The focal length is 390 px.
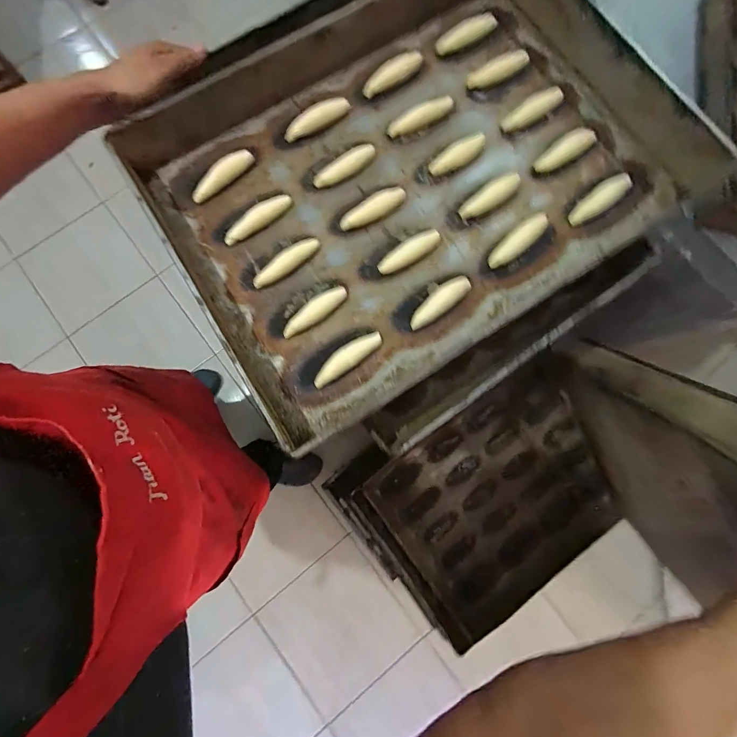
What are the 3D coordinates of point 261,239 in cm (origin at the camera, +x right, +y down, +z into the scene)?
(-11.4, -13.7, 39.9)

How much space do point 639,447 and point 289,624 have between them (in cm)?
161.8

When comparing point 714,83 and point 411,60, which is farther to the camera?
point 714,83

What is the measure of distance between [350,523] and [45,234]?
5.268 ft

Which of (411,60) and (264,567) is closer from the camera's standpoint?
(411,60)

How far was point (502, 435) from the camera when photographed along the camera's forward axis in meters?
0.896

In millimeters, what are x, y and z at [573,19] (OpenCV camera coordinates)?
(232, -398, 435)

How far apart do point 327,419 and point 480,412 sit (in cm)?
59.0

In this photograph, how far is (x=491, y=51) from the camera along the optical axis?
441mm

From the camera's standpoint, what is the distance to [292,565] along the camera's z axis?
1.361 m

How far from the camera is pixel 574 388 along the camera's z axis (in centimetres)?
88.5

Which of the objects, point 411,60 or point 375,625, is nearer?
point 411,60

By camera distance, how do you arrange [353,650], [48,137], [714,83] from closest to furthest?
1. [48,137]
2. [714,83]
3. [353,650]

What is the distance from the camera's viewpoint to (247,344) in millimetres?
385

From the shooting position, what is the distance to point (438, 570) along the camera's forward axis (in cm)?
85.3

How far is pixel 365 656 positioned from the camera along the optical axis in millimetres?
1622

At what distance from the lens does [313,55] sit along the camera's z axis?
42.9 cm

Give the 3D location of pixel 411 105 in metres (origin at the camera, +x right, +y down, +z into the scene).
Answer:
(0.048, -0.296, 0.424)

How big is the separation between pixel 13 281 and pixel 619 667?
200.5cm

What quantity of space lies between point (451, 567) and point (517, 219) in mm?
722

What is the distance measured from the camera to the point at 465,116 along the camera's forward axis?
433 millimetres

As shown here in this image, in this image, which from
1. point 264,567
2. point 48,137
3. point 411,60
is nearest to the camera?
point 48,137

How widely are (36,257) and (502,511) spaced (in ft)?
6.077
